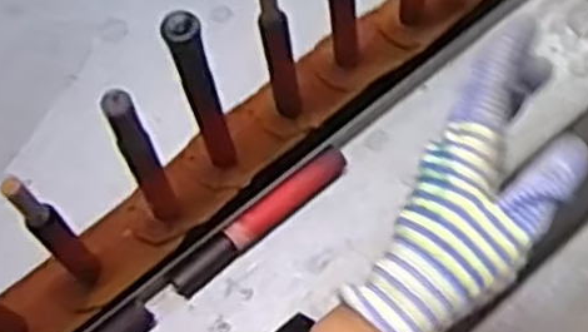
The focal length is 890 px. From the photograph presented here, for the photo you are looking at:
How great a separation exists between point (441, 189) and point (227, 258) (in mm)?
188

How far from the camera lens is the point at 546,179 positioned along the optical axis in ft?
1.321

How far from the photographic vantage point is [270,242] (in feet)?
1.845

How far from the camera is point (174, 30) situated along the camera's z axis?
0.443 m

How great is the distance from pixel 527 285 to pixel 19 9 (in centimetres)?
44.3

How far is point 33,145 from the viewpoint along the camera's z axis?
0.617 m

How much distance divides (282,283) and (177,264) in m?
0.065

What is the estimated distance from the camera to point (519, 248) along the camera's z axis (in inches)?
15.82

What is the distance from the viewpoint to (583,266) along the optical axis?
28.72 inches

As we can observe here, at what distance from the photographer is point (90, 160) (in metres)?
0.646

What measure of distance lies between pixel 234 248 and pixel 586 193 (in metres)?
0.339

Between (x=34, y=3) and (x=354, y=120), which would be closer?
(x=354, y=120)

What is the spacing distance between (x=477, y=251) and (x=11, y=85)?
363mm

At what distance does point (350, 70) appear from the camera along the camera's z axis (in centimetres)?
58.8

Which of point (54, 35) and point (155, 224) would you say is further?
point (54, 35)

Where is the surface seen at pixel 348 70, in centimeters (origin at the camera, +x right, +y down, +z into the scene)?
(3.6, -6.3, 58.8)

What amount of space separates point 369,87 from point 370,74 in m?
0.011

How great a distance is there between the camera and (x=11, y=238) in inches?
24.02

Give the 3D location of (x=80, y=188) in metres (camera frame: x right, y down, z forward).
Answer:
(-0.148, 0.016, 0.646)

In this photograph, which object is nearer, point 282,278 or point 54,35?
point 282,278

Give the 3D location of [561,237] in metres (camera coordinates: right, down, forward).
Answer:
(0.228, 0.061, 0.740)
